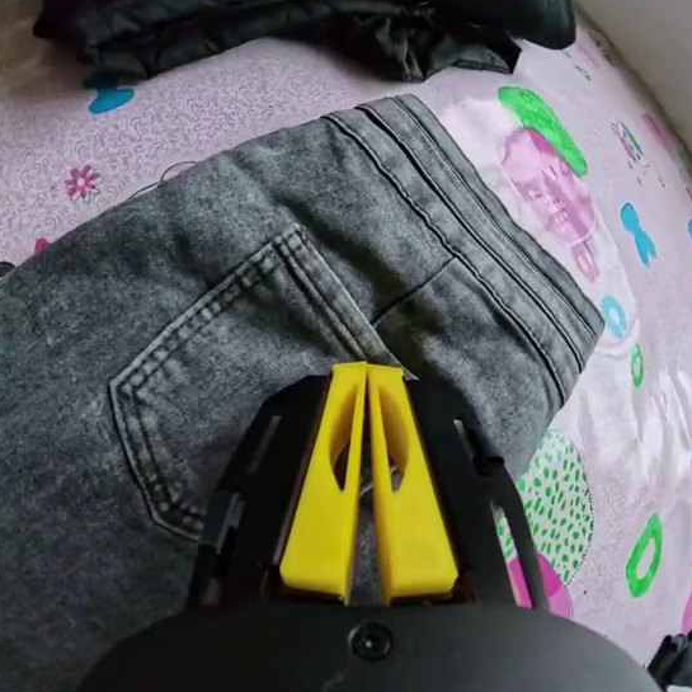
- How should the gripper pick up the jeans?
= Pinch a thick fold or the waistband firmly and lift slowly so the fabric doesn't slip.
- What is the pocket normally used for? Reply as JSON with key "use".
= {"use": "holding small personal items"}
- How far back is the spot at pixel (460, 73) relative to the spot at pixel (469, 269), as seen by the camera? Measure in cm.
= 11.4
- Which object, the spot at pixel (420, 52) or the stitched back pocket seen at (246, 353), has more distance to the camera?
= spot at pixel (420, 52)
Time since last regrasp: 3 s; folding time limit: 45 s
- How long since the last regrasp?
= 3 seconds
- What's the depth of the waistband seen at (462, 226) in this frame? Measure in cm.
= 18.3
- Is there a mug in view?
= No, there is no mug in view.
